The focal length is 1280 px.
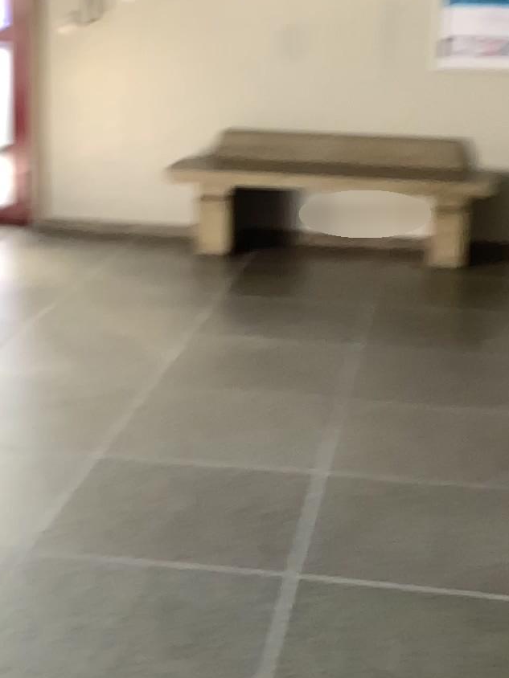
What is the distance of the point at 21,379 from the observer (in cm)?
445

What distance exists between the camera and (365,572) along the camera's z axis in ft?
10.2

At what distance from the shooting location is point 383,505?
351 centimetres

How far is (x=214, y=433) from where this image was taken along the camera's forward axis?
13.1 ft

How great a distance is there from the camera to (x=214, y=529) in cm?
332
